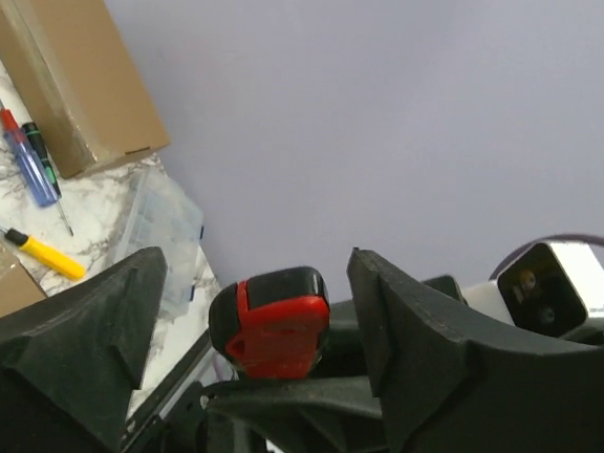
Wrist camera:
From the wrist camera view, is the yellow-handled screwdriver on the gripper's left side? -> yes
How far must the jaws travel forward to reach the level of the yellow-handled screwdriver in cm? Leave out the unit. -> 17.4
